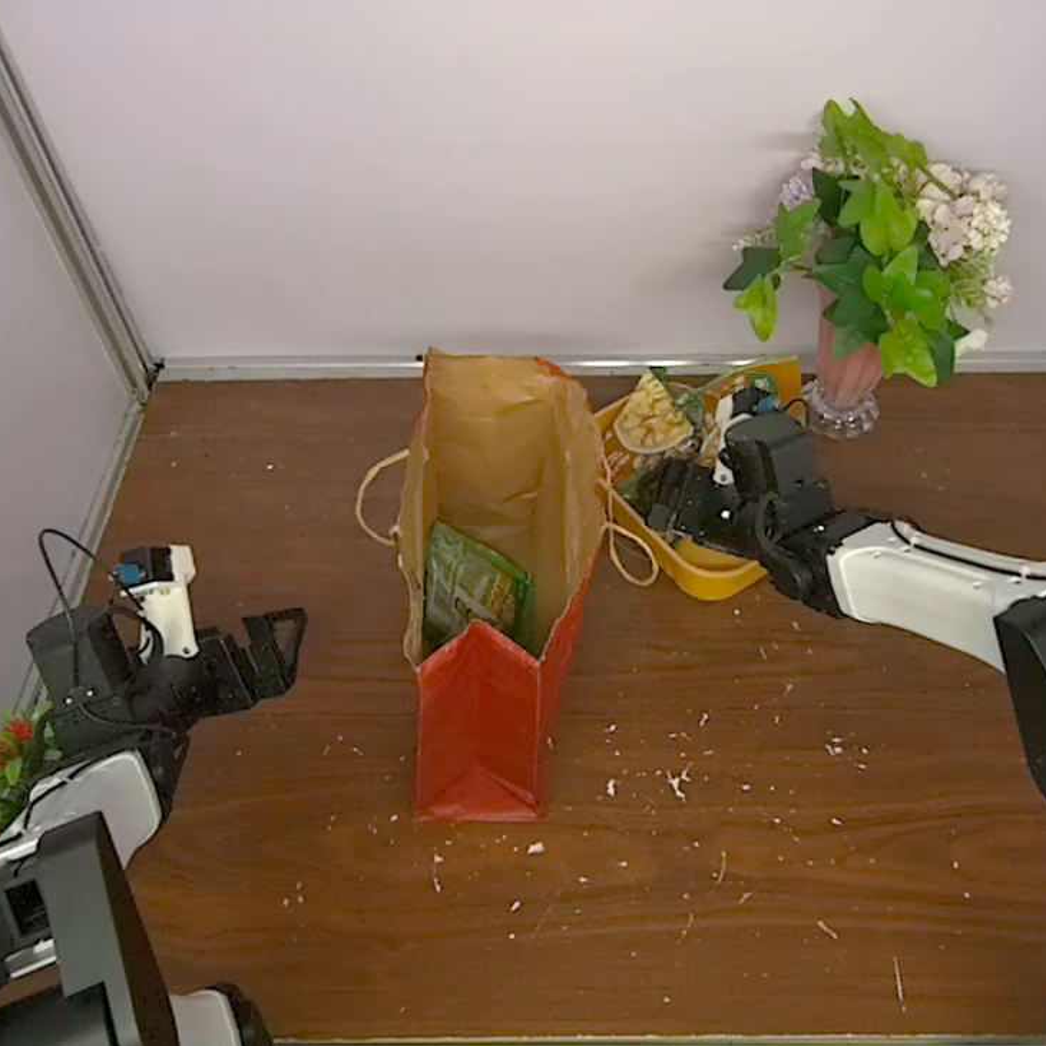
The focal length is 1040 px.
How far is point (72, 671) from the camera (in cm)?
69.7
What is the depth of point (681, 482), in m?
0.918
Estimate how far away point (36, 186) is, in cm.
103.9
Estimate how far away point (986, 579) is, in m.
0.611
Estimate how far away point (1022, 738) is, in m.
0.573
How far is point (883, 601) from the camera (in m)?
0.691
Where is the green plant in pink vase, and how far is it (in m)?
(897, 244), 0.903 m
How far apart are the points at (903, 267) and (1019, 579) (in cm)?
34.5
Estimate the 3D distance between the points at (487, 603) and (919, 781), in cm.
42.0
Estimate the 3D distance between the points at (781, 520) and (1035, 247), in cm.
55.9
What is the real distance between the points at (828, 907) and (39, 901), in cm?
60.4
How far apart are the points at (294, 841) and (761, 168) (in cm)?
77.4
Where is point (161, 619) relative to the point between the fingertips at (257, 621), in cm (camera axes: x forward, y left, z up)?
-10.2, 4.4, 1.7
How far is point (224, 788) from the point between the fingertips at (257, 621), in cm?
15.6
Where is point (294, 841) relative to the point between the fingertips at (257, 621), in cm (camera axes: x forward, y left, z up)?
-3.1, -4.1, -18.3
